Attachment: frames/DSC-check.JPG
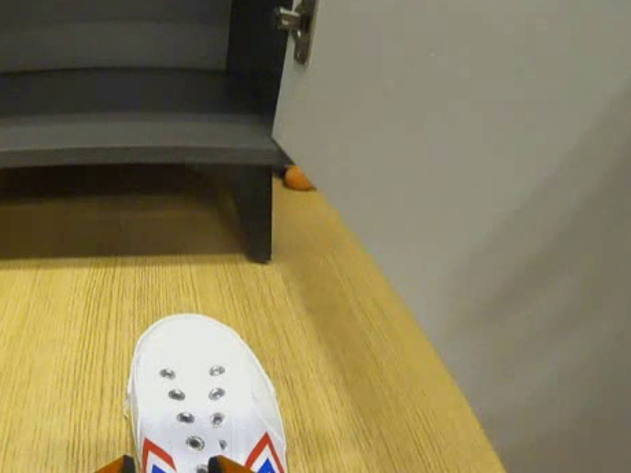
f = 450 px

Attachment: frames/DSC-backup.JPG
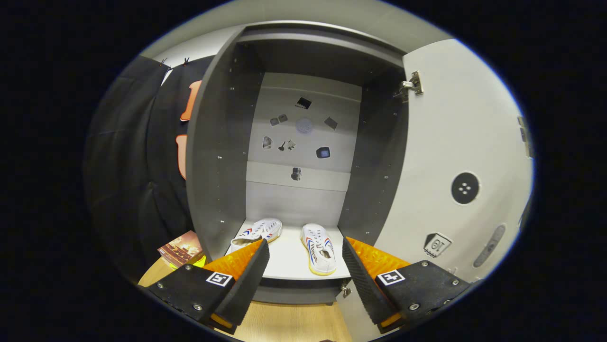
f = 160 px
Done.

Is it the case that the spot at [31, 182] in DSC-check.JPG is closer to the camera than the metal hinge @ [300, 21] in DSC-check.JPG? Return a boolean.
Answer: False
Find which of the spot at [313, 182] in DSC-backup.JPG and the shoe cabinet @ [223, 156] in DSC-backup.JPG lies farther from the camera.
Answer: For the spot at [313, 182] in DSC-backup.JPG versus the shoe cabinet @ [223, 156] in DSC-backup.JPG, the deeper object is the spot at [313, 182] in DSC-backup.JPG.
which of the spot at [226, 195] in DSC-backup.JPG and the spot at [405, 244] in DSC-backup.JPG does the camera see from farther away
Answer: For the spot at [226, 195] in DSC-backup.JPG versus the spot at [405, 244] in DSC-backup.JPG, the deeper object is the spot at [226, 195] in DSC-backup.JPG.
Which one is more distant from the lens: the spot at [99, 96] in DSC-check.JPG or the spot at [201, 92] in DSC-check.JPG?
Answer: Of the pair the spot at [99, 96] in DSC-check.JPG and the spot at [201, 92] in DSC-check.JPG, the one farther out is the spot at [201, 92] in DSC-check.JPG.
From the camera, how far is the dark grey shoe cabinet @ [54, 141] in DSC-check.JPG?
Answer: Relative to the camera, the dark grey shoe cabinet @ [54, 141] in DSC-check.JPG sits at a depth of 10.0 in.
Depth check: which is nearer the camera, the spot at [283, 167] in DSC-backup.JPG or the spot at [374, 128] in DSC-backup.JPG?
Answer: Between the spot at [283, 167] in DSC-backup.JPG and the spot at [374, 128] in DSC-backup.JPG, the one closer to the camera is the spot at [374, 128] in DSC-backup.JPG.
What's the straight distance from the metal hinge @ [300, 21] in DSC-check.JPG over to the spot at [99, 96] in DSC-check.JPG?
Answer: distance from the metal hinge @ [300, 21] in DSC-check.JPG to the spot at [99, 96] in DSC-check.JPG is roughly 7.9 in
